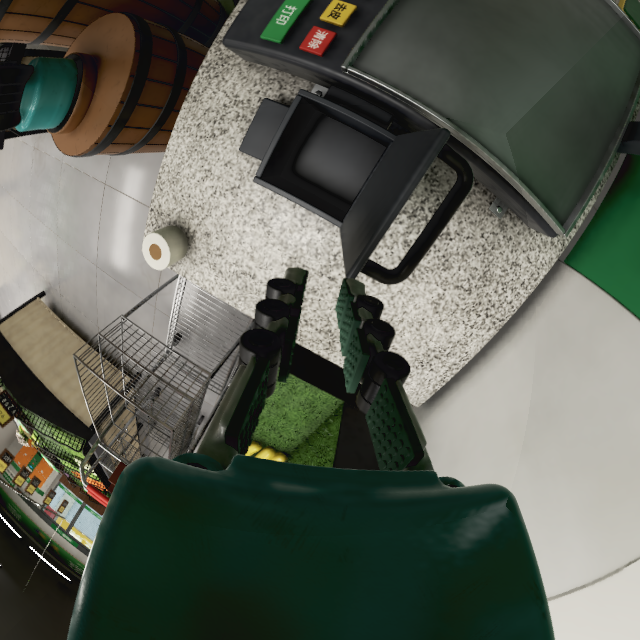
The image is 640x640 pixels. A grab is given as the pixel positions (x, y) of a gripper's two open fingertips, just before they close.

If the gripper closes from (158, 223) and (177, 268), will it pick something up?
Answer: Yes

